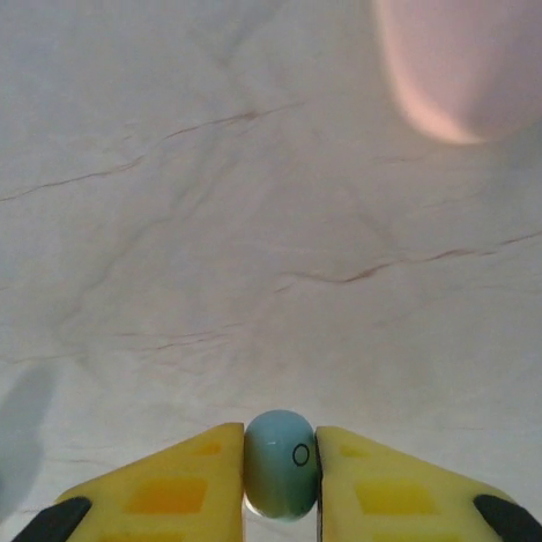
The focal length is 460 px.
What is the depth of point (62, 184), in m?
0.136
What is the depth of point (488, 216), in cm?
11.8
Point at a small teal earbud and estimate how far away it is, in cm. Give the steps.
Location: (280, 463)
Edge pixels: (281, 410), (281, 519)
Apparent span = 519 - 410 = 109 px
Real span: about 2.0 cm
Distance from the camera = focal length * real span / apparent span = 460 * 2.0 / 109 = 8.4 cm
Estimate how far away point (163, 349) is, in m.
0.135
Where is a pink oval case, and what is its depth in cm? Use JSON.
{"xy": [488, 64], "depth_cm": 11.5}
